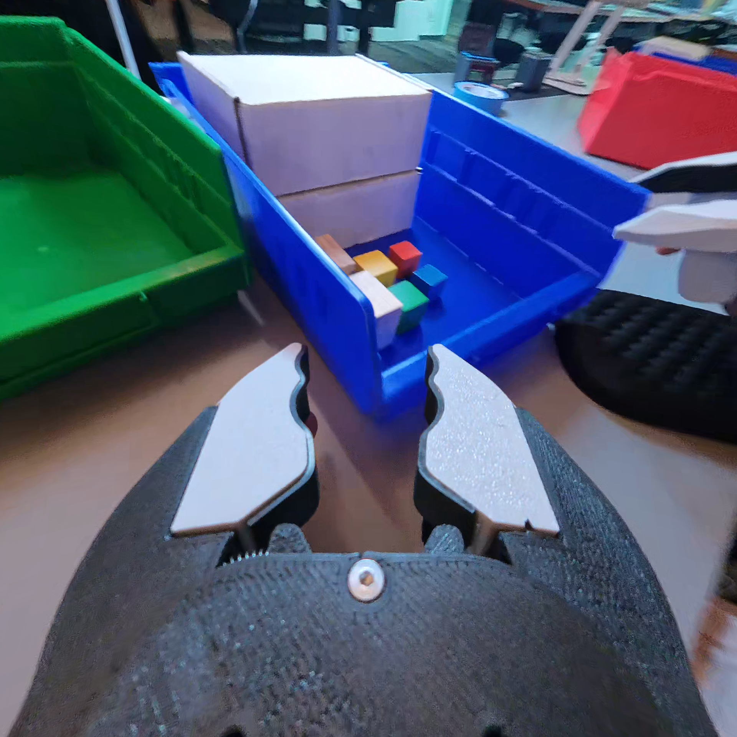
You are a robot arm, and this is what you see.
The spot at (280,134) — depth? (in cm) -> About 19.5cm
Say the depth of the spot at (141,89). (in cm) -> About 19.6cm
What is the distance between the camera and the spot at (119,412)? (in cm) -> About 17.8cm
what depth is the spot at (510,73) at
(in cm) -> About 80.5cm
Can you tell how far the spot at (245,80) is from the camera? (in cm) -> About 19.9cm
Check if the spot at (608,412) is closer to camera than the spot at (76,392). (Y/N) -> N
